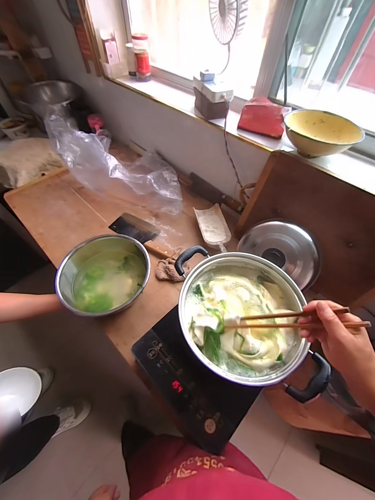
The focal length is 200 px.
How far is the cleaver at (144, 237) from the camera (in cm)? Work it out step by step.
Opposite edges: (112, 222), (172, 256)
True span ~ 25.8 cm
Span in the image = sqrt((172 - 112)**2 + (256 - 222)**2) = 69 px
Distance = focal length * true span / span in the image = 200 * 25.8 / 69 = 74.8 cm
